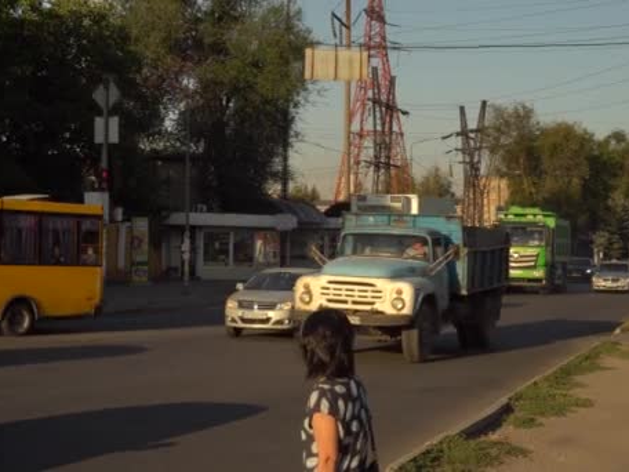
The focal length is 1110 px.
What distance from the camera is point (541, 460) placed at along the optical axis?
10.0m

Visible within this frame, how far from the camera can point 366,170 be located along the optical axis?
62.2m

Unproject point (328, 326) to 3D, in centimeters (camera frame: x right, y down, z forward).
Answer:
(6, 40, 494)

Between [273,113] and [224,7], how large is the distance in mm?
6352

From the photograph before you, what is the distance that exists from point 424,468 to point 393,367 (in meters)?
9.17

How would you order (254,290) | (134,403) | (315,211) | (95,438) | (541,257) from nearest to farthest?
(95,438) < (134,403) < (254,290) < (541,257) < (315,211)

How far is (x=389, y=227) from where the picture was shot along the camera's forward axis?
2078 cm

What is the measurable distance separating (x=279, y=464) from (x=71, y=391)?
5.20 meters

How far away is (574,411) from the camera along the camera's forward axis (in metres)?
12.9

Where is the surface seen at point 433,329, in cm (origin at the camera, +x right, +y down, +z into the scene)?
(208, 162, 1943)

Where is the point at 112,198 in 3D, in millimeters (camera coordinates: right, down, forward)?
(-8722, -1637, 47968)

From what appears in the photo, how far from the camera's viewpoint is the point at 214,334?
23.9 metres

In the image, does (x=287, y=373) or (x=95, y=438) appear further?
(x=287, y=373)

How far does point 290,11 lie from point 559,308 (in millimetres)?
27154

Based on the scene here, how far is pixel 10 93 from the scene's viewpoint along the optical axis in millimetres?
37731

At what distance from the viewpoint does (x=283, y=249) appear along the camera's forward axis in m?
58.2

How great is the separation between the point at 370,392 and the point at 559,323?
17391 mm

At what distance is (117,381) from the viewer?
1521cm

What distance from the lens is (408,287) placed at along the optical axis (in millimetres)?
18143

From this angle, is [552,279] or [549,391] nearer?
[549,391]

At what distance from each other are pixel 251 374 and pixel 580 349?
8967mm

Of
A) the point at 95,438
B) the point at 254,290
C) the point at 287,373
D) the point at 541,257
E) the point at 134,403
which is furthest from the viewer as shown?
the point at 541,257

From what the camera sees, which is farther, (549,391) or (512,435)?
(549,391)
